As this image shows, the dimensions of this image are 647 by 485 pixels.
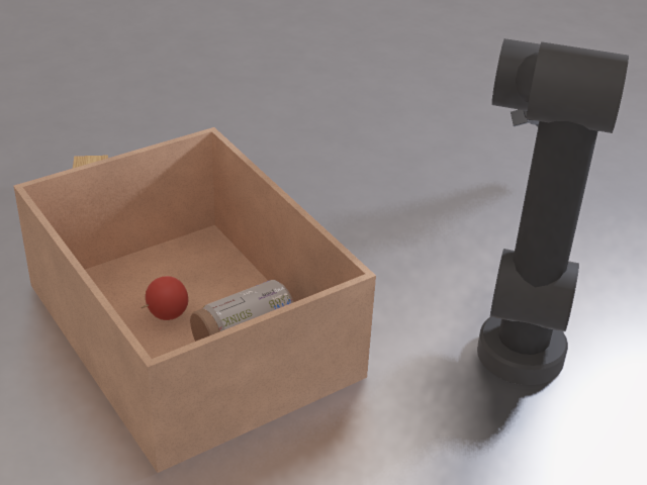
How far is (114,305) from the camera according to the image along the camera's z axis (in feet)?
4.629

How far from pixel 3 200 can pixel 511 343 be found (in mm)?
825

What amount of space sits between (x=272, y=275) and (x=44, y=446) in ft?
1.321

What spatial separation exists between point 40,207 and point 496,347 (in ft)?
2.084

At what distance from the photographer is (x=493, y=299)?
126.7 centimetres

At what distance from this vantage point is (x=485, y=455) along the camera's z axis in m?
1.223

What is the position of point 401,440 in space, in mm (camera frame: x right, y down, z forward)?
(95, 240, 1238)

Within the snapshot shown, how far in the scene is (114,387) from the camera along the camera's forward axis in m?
1.225

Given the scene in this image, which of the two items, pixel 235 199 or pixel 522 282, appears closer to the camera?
pixel 522 282

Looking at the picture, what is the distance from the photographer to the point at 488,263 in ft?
5.001

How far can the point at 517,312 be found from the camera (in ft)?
4.162

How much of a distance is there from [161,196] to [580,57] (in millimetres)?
650

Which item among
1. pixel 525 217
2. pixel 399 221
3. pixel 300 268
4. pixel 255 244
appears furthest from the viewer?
pixel 399 221

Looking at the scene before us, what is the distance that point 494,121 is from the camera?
1862mm

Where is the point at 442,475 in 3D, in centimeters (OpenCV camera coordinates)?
(13.9, 27.4, 119.6)

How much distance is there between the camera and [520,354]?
4.319 ft

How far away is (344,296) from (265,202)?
9.65 inches

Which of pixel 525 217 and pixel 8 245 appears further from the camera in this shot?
pixel 8 245

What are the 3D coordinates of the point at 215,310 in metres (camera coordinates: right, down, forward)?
(-0.138, 0.087, 1.302)

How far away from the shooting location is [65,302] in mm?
1303

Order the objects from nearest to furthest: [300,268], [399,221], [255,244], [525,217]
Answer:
[525,217] < [300,268] < [255,244] < [399,221]

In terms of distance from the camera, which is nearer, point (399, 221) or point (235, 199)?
point (235, 199)

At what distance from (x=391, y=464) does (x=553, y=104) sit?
0.457m
